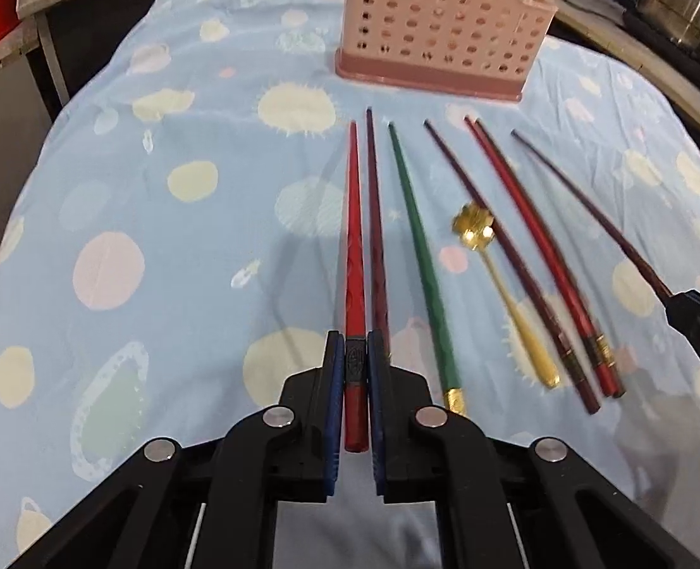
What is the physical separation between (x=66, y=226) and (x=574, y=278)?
326mm

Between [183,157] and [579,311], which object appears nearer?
[579,311]

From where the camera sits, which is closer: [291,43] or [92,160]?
[92,160]

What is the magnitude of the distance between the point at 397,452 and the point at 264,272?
15.1cm

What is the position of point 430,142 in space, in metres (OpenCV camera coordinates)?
(0.060, -0.105, 0.273)

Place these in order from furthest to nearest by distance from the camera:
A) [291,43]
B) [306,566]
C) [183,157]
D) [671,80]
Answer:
[671,80], [291,43], [183,157], [306,566]

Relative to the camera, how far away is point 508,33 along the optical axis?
262mm

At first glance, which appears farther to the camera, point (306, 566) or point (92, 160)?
point (92, 160)

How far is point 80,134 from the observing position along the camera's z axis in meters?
0.234

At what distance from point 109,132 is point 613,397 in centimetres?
38.6

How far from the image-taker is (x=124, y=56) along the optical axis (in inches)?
11.35

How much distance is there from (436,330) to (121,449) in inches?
6.50

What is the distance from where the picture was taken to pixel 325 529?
14.2 cm

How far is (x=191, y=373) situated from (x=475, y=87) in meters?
0.325

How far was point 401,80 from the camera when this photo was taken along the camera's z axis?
307 mm

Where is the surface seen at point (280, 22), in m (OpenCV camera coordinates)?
(-0.077, -0.278, 0.345)

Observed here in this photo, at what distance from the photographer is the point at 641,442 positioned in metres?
0.171

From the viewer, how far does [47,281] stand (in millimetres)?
176

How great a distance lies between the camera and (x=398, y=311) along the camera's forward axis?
20.2cm

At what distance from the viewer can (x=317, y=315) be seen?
0.195 metres

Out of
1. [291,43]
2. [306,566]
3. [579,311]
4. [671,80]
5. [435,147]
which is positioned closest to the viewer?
[306,566]

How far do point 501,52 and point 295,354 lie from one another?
0.985ft

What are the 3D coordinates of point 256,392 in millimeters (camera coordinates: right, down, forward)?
(-43, 50, 170)
